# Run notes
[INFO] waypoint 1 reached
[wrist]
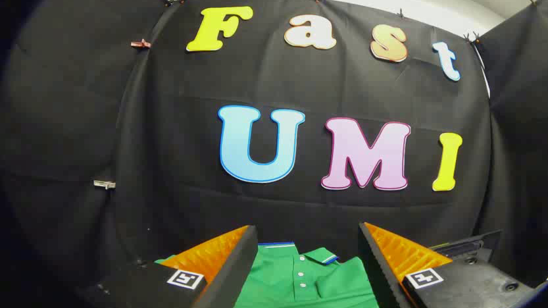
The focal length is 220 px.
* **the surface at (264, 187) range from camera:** 79.0 cm
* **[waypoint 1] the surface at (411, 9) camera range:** 82.0 cm
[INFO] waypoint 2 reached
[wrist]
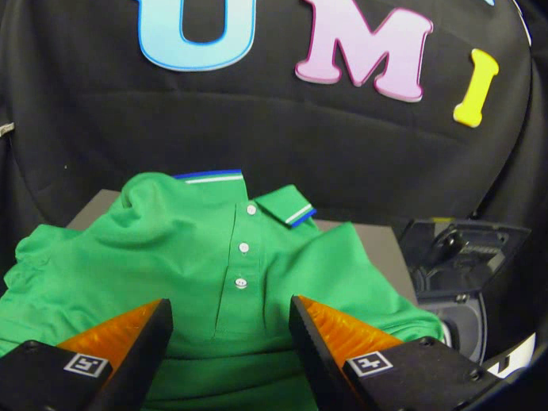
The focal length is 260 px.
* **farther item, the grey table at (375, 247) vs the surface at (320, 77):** the surface at (320, 77)
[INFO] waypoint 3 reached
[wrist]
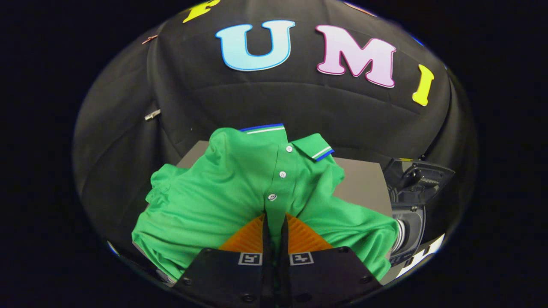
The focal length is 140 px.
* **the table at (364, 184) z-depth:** 19.3 cm
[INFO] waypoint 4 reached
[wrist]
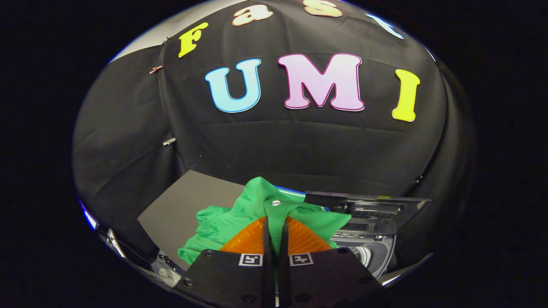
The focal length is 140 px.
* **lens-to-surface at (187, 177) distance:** 42.7 cm
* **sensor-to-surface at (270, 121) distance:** 68.7 cm
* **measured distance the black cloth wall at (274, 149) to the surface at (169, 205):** 61.1 cm
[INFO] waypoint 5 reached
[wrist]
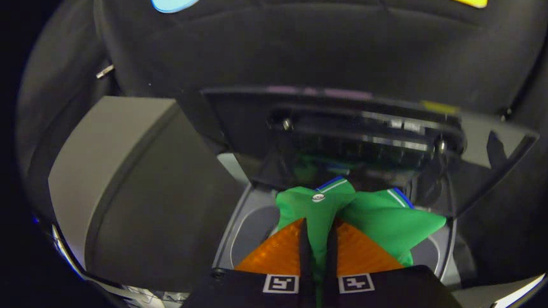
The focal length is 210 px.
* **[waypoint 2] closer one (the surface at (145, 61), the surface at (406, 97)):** the surface at (145, 61)
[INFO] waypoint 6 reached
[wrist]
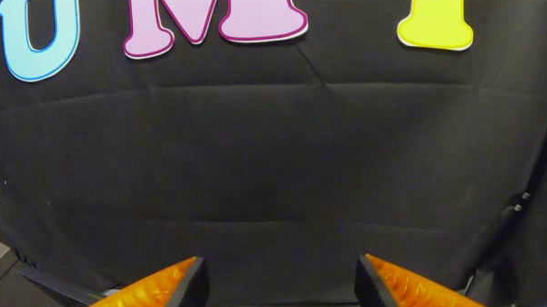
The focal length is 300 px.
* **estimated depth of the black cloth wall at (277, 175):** 59.9 cm
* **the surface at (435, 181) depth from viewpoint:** 57.2 cm
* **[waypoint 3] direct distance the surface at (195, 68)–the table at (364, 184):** 79.2 cm
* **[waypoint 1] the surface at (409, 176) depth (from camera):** 76.9 cm
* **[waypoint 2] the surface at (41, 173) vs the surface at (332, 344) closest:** the surface at (332, 344)
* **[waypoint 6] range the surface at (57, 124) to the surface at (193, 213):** 43.1 cm
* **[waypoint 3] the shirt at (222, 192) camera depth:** 16.0 cm
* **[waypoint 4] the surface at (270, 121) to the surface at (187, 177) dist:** 48.5 cm
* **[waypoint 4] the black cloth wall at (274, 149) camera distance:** 78.5 cm
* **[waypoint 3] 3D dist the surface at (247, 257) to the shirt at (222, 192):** 11.1 cm
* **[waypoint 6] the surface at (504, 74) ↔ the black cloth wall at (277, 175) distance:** 54.2 cm
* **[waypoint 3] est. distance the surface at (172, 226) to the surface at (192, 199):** 5.3 cm
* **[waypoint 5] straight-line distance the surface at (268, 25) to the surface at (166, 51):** 47.3 cm
